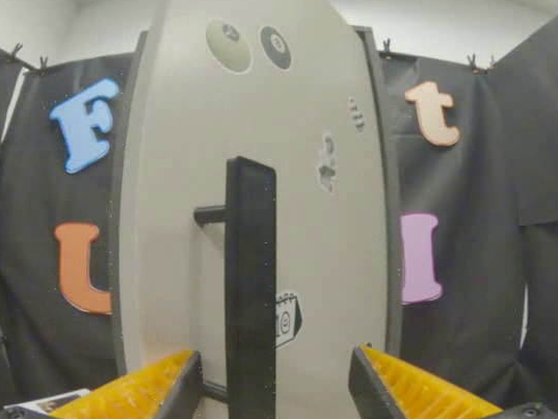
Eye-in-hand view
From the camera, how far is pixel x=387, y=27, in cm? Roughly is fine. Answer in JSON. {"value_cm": 148}
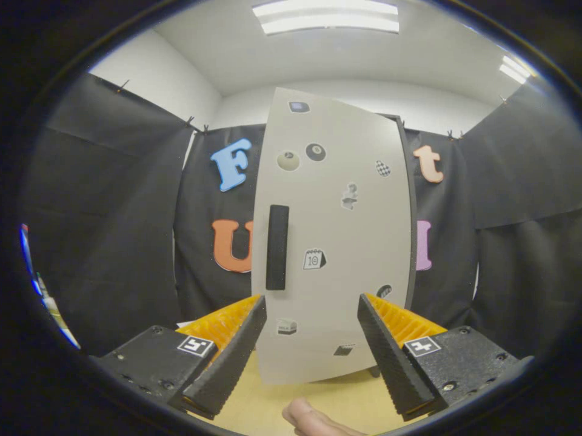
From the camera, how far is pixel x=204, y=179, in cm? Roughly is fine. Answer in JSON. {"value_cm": 109}
